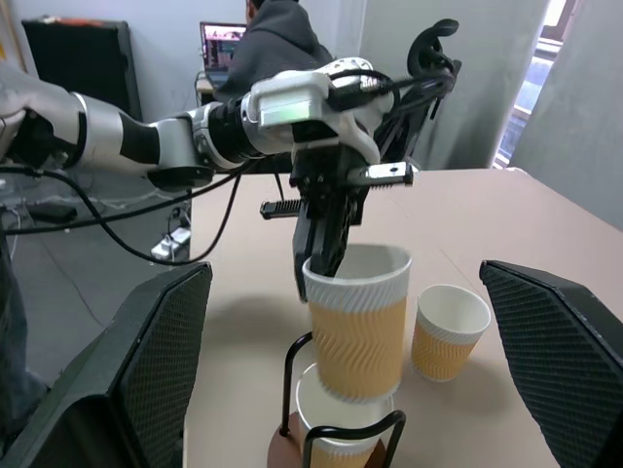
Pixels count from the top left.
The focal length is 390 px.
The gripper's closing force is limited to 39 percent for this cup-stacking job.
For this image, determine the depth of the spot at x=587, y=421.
6.7 cm.
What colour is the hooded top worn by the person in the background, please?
The hooded top is dark grey.
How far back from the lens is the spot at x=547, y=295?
7.7 cm.
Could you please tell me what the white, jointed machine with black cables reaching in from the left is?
A robot arm
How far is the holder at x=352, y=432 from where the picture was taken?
24.8 cm.
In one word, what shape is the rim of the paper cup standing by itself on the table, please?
Round
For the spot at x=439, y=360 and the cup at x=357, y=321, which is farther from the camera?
The spot at x=439, y=360.
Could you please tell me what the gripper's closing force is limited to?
The gripper's closing force is limited to 39 percent.
